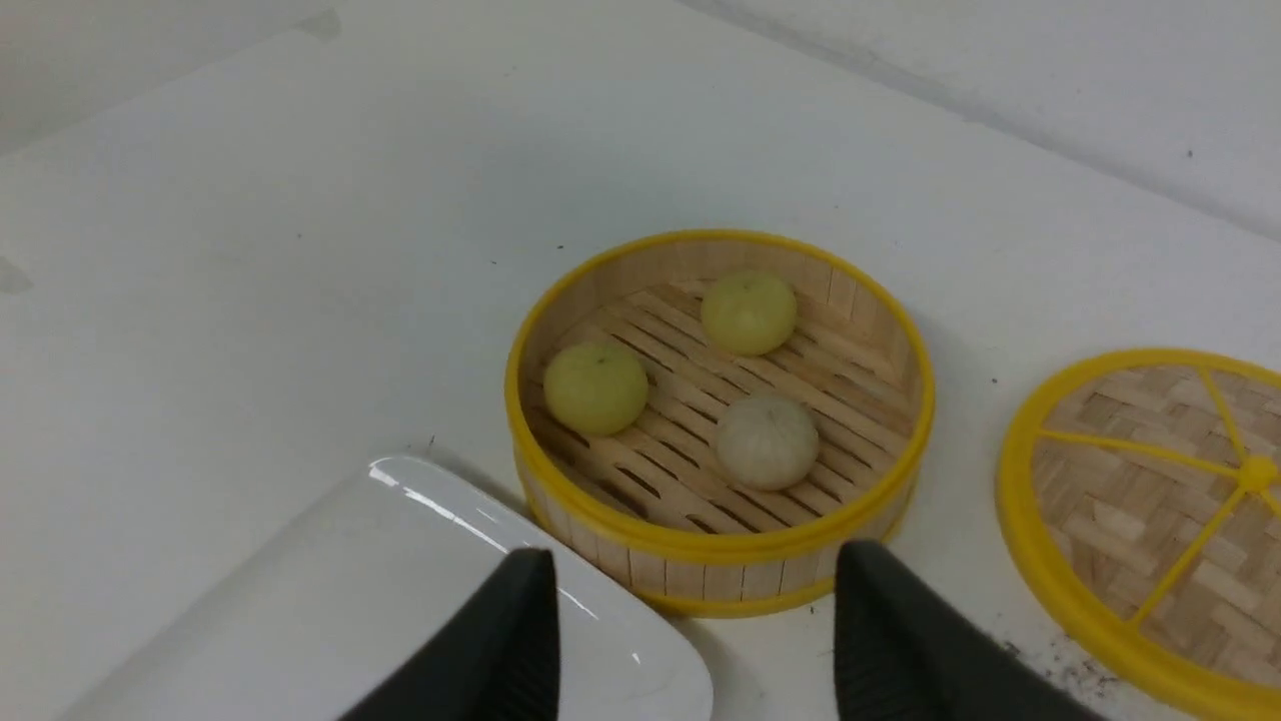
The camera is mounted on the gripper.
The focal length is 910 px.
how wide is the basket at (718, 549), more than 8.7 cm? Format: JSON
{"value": true}
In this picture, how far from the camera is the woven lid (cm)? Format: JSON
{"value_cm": 45.3}
